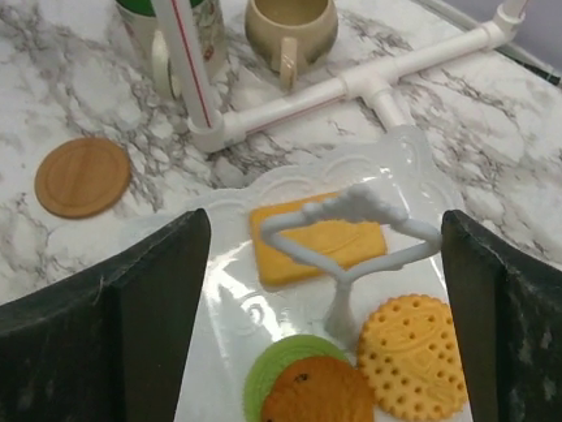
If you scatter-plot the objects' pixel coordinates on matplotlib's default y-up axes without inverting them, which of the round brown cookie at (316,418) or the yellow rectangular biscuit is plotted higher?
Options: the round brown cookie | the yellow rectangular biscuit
the round brown cookie
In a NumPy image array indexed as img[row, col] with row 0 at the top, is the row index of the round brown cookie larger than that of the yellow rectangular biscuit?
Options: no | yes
yes
